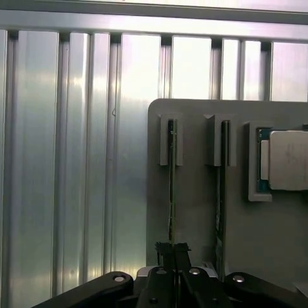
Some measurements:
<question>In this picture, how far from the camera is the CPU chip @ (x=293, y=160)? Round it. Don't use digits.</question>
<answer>eighteen centimetres</answer>
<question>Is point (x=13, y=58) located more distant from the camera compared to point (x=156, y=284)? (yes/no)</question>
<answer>yes</answer>
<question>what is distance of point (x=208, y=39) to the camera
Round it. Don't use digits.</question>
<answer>twenty centimetres</answer>
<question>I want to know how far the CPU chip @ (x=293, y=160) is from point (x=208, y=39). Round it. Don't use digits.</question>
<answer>eleven centimetres</answer>
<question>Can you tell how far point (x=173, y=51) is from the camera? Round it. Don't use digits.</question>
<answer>twenty centimetres</answer>
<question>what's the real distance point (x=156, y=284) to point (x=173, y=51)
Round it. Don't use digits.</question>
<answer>seventeen centimetres</answer>
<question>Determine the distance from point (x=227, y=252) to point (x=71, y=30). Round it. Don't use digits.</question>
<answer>twenty-one centimetres</answer>
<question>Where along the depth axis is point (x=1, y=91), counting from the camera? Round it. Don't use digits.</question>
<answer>twenty centimetres</answer>
